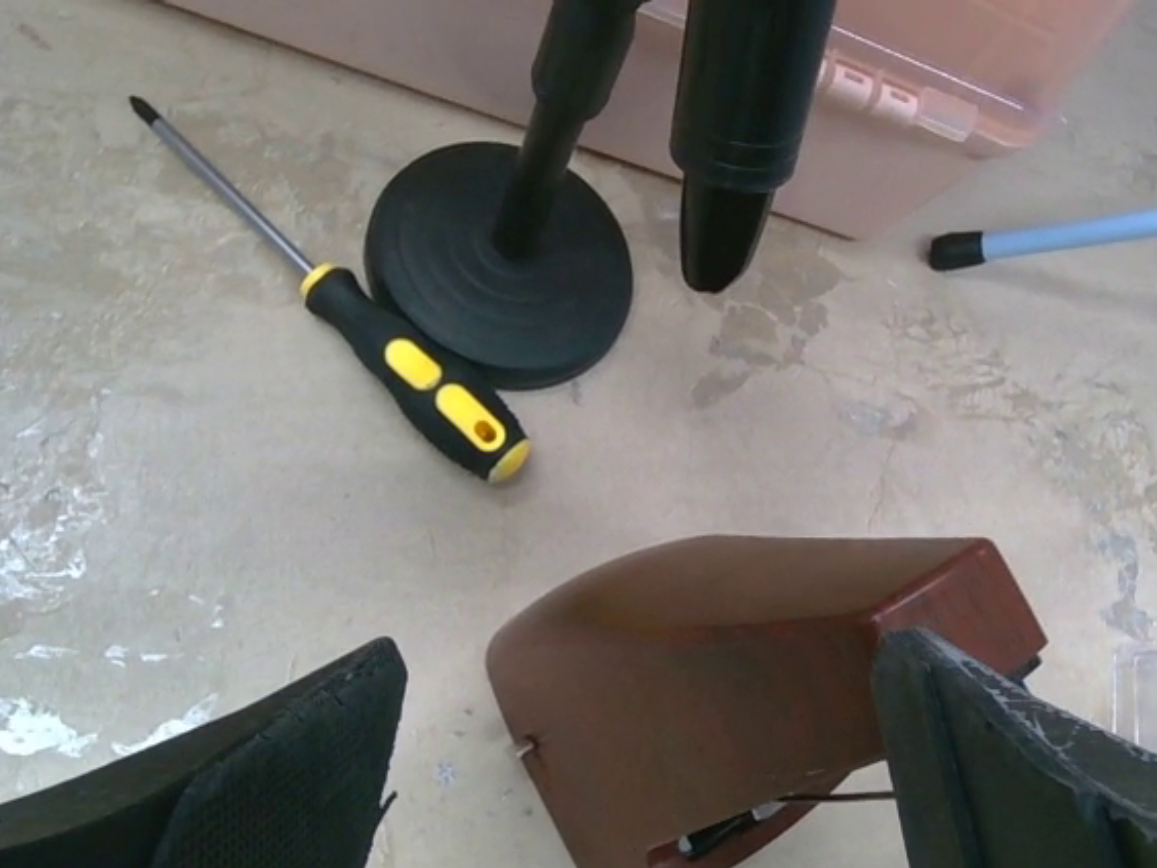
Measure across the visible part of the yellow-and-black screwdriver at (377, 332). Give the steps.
Actual span ≈ 20.0 cm
Opposite edges: (146, 101), (518, 473)
Apparent span = √((518 - 146)² + (473 - 101)²) = 526 px
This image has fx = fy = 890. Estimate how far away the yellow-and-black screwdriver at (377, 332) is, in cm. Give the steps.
Depth = focal length · actual span / apparent span = 890 · 20.0 / 526 = 33.8 cm
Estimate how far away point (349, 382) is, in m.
0.332
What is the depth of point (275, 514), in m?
0.308
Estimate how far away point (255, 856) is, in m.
0.094
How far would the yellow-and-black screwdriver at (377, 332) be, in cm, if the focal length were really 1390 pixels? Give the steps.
Depth = focal length · actual span / apparent span = 1390 · 20.0 / 526 = 52.9 cm
